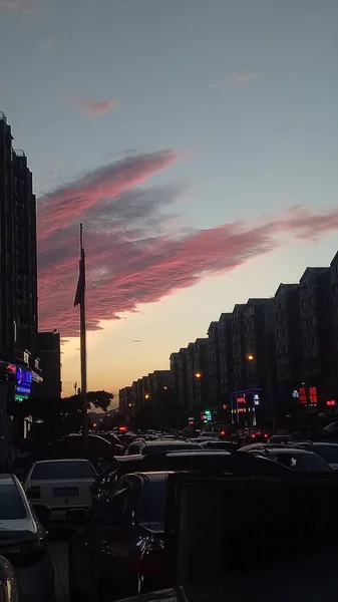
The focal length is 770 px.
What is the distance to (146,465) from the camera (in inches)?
391

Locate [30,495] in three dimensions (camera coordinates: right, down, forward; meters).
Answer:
(-2.78, 3.90, 15.43)

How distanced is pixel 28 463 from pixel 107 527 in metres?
18.2

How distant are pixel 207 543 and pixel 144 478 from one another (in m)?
3.09

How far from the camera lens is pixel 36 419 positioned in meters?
40.6

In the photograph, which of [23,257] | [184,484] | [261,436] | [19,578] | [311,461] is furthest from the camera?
[23,257]

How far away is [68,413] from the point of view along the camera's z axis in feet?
130

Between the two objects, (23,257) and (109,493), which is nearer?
(109,493)

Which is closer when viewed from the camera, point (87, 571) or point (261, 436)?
point (87, 571)

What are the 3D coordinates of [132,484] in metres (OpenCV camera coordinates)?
(-0.34, 1.70, 7.14)

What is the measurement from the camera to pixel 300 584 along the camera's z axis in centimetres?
304

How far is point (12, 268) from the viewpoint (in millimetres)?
55469

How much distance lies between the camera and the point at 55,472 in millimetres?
16344

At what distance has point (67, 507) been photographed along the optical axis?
50.6 feet

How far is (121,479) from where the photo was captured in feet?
25.3

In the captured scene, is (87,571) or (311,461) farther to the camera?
(311,461)

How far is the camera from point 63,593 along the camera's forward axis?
31.4 ft

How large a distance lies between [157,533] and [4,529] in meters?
1.79

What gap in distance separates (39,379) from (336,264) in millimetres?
31322

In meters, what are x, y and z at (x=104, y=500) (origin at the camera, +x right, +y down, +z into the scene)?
(-0.66, 2.05, 7.91)

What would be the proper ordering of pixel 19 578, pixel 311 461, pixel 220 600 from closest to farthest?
1. pixel 220 600
2. pixel 19 578
3. pixel 311 461

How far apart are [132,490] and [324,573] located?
4035 millimetres

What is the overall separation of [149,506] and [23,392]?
50.6 m
